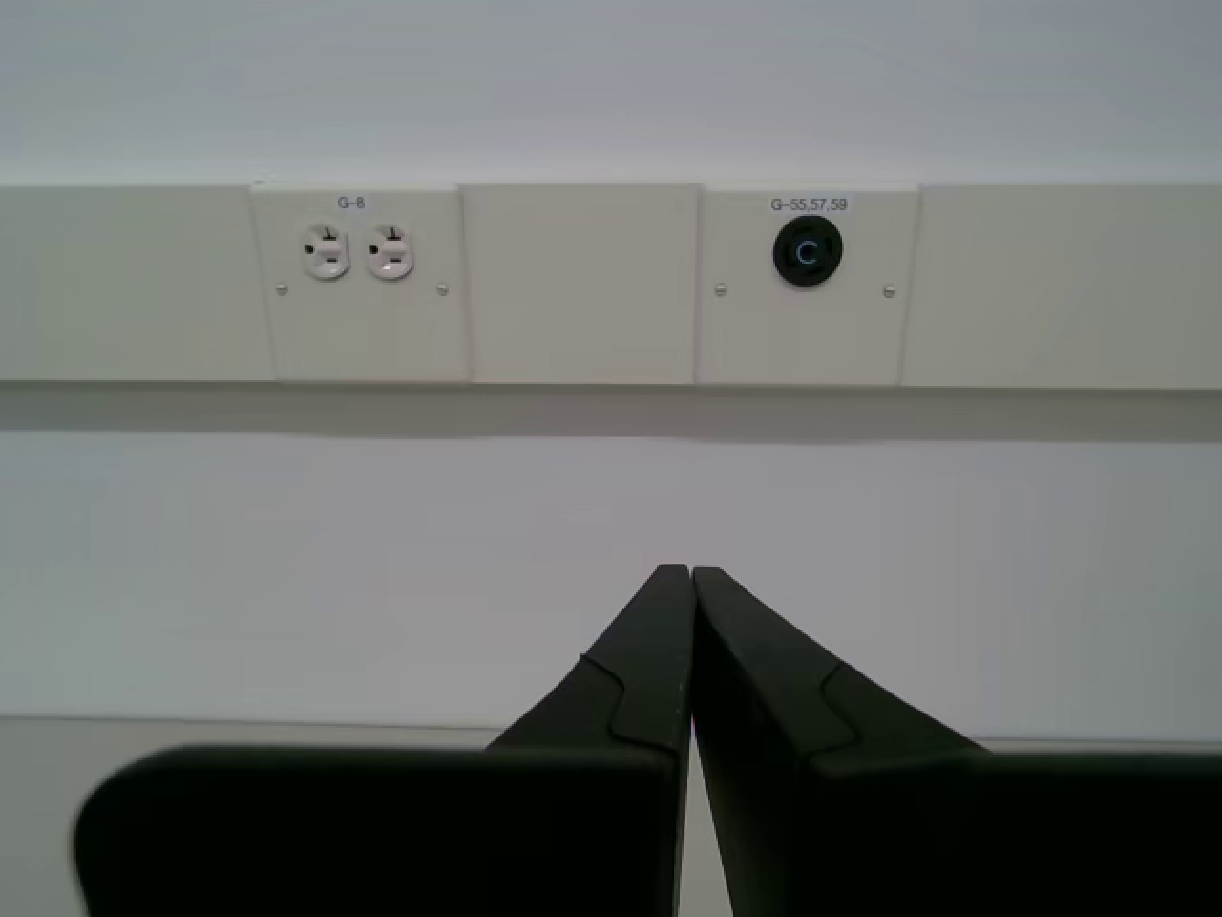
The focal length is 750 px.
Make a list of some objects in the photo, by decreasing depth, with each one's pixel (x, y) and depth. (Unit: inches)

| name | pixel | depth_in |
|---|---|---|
| white electrical outlet | [325, 245] | 17.2 |
| white electrical outlet | [388, 247] | 17.2 |
| black round power socket | [808, 251] | 17.0 |

